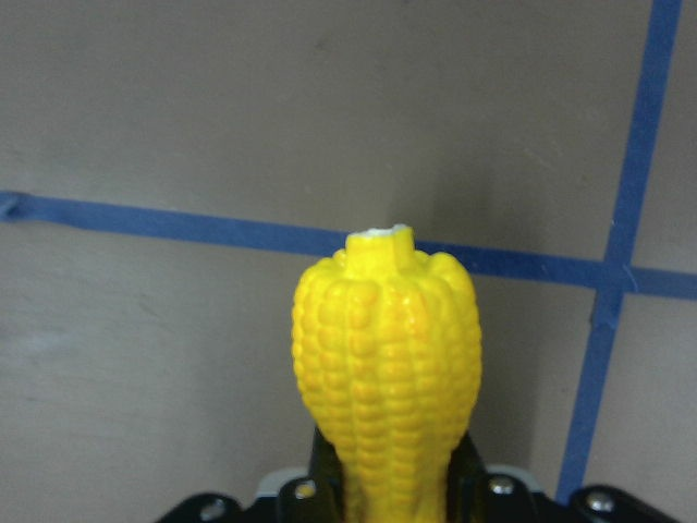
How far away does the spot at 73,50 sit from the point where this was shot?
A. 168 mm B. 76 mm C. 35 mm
A. 168 mm

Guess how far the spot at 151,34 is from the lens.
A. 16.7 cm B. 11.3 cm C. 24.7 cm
A. 16.7 cm

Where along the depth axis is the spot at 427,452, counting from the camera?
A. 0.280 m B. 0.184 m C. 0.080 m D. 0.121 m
D. 0.121 m

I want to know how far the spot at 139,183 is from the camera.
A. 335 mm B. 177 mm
B. 177 mm

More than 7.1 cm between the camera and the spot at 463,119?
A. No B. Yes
B. Yes

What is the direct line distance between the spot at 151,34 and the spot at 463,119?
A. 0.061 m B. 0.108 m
B. 0.108 m

